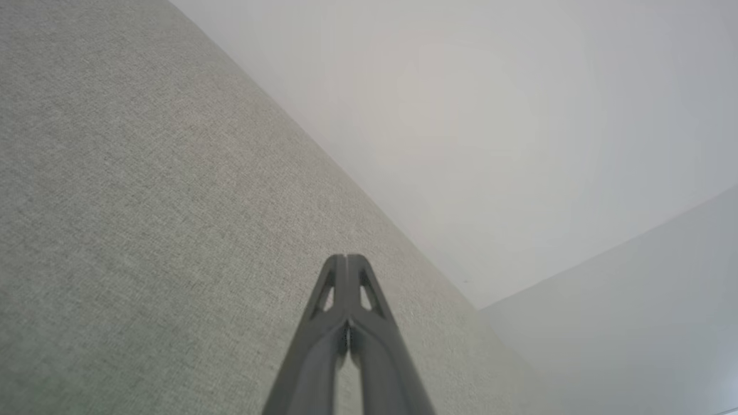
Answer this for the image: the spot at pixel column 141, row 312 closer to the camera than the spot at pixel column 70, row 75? Yep
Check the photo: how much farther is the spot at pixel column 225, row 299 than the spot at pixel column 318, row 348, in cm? Around 11.9 centimeters
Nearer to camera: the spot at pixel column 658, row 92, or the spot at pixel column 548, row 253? The spot at pixel column 658, row 92
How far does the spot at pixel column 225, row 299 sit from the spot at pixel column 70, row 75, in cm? Around 16.5 centimeters
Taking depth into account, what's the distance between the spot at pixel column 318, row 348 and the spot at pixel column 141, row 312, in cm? Around 12.6 centimeters
